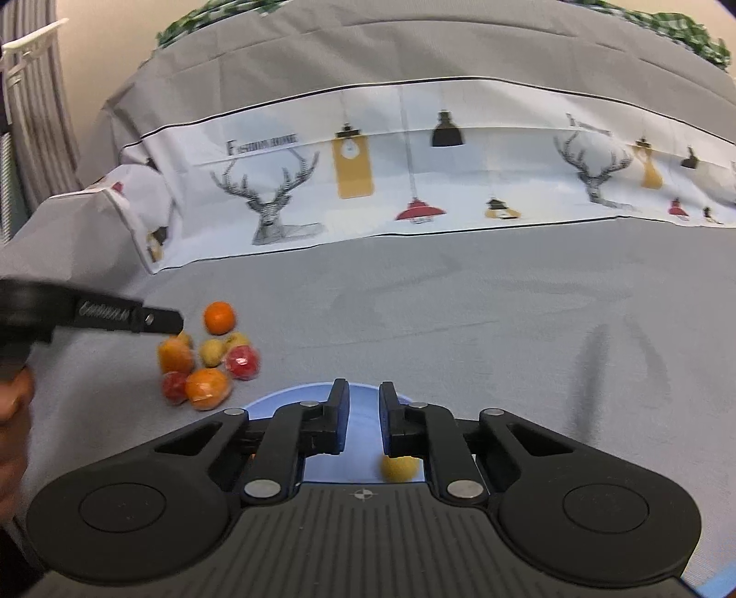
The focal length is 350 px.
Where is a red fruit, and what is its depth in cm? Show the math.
Position in the image: (241, 360)
Endpoints: (242, 345), (242, 380)
Apparent size = 380 - 345 = 35 px
Physical size ≈ 3.2 cm
Depth = focal length * physical size / apparent size = 350 * 3.2 / 35 = 32.0 cm
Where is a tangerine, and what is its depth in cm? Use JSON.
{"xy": [218, 314], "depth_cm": 35.3}
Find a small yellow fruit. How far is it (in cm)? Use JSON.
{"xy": [213, 349], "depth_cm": 31.7}
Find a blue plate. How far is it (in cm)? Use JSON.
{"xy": [356, 466], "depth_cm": 22.4}
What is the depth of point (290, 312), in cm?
38.1
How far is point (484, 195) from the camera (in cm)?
55.3
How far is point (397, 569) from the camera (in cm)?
3.9
